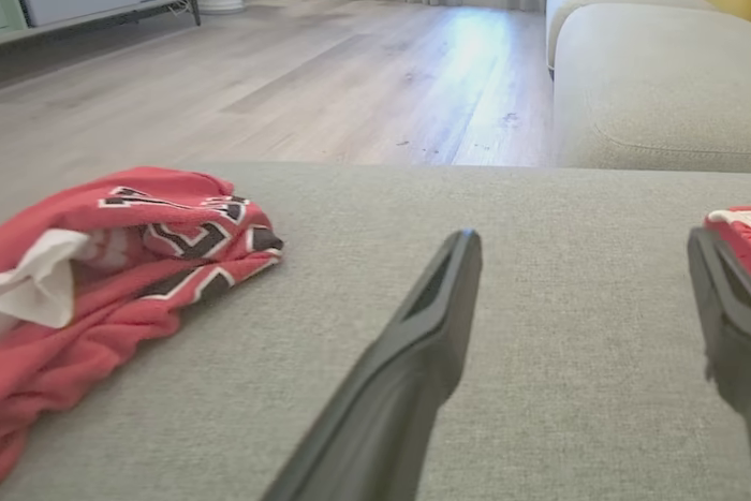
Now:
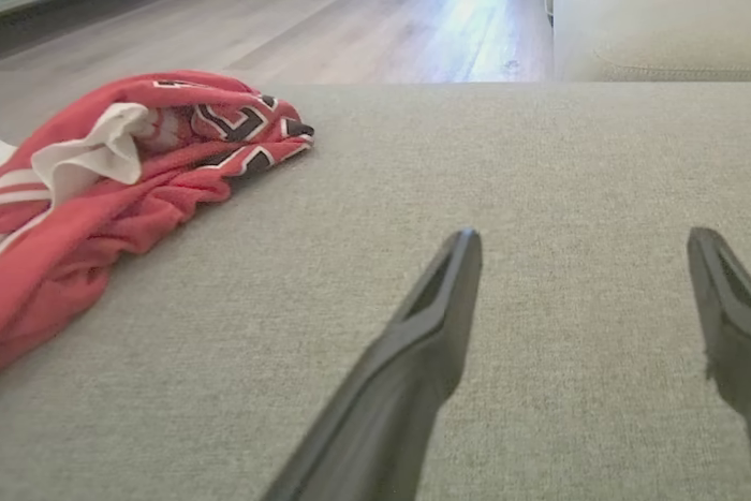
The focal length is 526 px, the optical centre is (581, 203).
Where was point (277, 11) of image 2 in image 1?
[278, 52]
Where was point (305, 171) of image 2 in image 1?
[271, 290]
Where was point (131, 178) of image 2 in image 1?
[60, 321]
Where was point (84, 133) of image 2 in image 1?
[11, 266]
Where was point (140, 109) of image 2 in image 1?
[76, 241]
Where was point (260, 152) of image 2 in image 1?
[218, 274]
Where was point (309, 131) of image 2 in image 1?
[277, 244]
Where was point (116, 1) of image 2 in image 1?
[118, 36]
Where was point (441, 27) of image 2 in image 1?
[442, 75]
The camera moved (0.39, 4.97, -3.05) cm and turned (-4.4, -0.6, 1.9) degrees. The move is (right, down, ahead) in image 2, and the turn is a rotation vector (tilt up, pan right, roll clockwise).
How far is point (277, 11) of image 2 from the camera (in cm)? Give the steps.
In image 1: (278, 52)
Lens distortion: small
With the camera's turn undone = (278, 52) rotated by (4.4, 0.6, -1.9) degrees = (272, 19)
Shift in y = 19 - 11 = 8 px, too small to triangulate
Depth by eye ≈ 214.0 cm
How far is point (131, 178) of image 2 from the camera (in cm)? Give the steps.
In image 1: (60, 321)
Lens distortion: too large to triangulate
Depth by eye ≈ 23.6 cm
